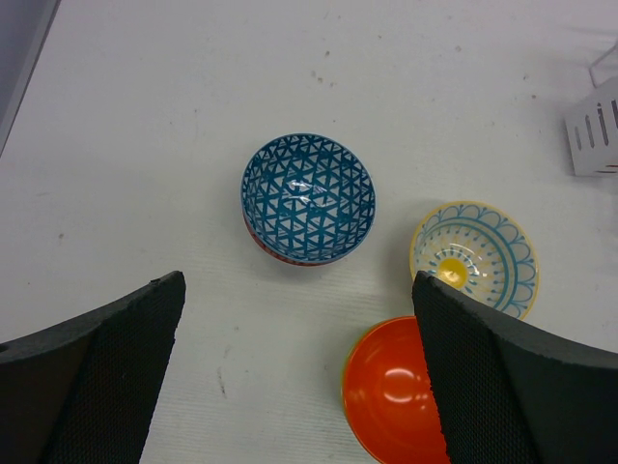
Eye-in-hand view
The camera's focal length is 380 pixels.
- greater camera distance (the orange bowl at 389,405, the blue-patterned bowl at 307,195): The blue-patterned bowl.
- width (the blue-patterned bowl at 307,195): 11.6cm.
